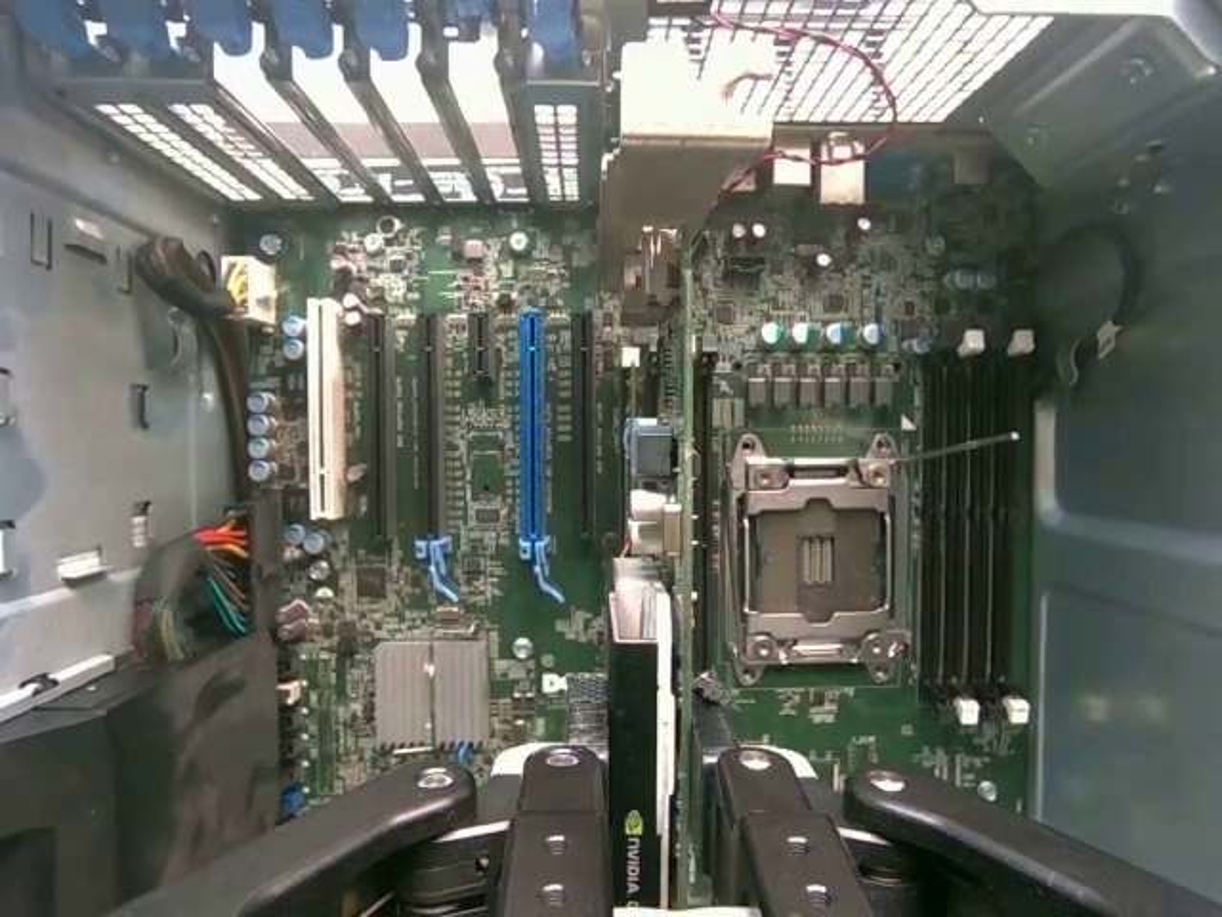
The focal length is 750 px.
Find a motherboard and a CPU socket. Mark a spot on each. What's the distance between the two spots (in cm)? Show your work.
Motherboard: at (783, 419), depth ≈ 30.8 cm
CPU socket: at (812, 526), depth ≈ 30.7 cm
Gap across the image ≈ 4.5 cm
Depth gap = 30.8 - 30.7 = 0.1 cm
Straight-line distance = sqrt(gap across the image^2 + depth gap^2) = sqrt(4.5^2 + 0.1^2) = 4.5 cm
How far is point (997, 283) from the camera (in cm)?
30.8
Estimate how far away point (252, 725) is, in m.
0.26
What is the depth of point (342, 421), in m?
0.30
